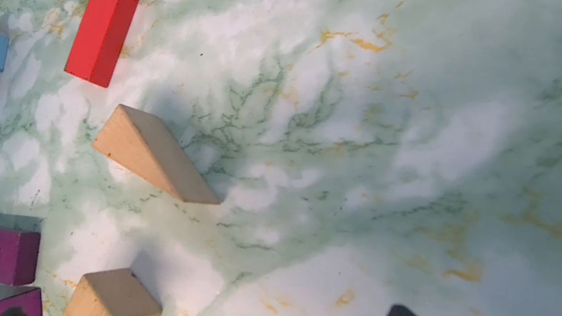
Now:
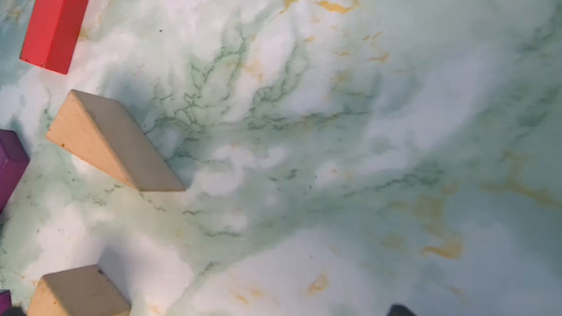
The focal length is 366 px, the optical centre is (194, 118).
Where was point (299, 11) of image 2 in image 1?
[335, 46]
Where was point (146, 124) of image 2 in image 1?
[184, 139]
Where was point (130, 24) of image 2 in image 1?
[172, 46]
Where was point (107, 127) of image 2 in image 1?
[152, 141]
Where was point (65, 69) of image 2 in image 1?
[105, 83]
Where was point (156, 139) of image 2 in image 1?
[193, 154]
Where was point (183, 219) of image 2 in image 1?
[216, 230]
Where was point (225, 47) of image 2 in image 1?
[263, 74]
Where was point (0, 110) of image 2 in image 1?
[39, 116]
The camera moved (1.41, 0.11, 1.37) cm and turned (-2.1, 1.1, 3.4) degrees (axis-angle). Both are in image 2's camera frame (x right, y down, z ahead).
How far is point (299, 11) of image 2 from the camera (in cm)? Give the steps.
Same point in image 1: (335, 46)
Lens distortion: small, but non-square pixels can throw off triangulation
Estimated depth ~ 13.9 cm
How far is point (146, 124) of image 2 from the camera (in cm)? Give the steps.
Same point in image 1: (184, 139)
Lens distortion: small
Without the rotation = (184, 139) rotated by (2.1, -1.1, -3.4) degrees = (178, 126)
Parallax in x = 178 - 146 = 32 px
Pixels from centre = 178 - 194 = -16 px
Depth = (focal length * move right - pixels from centre * move ahead) / parallax = (366 * 1.41 - (-16) * 1.37) / 32 = (516.06 - (-21.92)) / 32 = 537.98 / 32 = 16.8 cm
